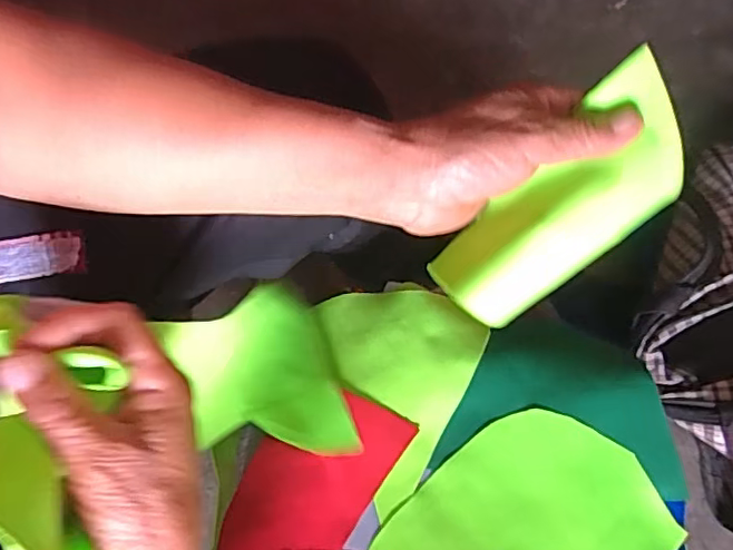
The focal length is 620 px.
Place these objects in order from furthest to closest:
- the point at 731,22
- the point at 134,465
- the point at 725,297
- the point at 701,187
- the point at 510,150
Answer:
1. the point at 731,22
2. the point at 701,187
3. the point at 725,297
4. the point at 510,150
5. the point at 134,465

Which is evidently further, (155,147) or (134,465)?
(155,147)

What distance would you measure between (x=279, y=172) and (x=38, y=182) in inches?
4.34

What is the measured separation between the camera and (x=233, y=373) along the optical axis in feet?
1.406

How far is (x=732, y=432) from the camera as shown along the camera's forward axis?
2.059 feet

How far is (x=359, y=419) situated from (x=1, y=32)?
296 mm

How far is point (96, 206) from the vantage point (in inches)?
12.01

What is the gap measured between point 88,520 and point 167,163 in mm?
153

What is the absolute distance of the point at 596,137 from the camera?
28.9 cm

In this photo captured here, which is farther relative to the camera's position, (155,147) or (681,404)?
(681,404)

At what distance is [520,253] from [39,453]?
0.226m

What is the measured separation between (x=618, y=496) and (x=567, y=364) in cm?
9.0

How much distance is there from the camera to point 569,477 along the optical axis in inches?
16.18

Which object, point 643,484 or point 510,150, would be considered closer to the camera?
point 510,150

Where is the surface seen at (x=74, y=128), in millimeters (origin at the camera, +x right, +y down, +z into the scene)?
(-128, -64, 272)

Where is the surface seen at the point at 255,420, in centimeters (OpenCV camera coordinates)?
(-7.7, 10.1, 43.1)

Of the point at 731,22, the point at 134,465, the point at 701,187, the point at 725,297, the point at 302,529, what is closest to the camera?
the point at 134,465

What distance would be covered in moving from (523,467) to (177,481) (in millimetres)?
242

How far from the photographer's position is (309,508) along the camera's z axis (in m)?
0.405

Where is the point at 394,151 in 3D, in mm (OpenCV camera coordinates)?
(13, -56, 281)

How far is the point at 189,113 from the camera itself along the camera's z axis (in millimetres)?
276

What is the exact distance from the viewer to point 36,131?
0.271 m

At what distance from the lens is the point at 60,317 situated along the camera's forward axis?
0.263 m
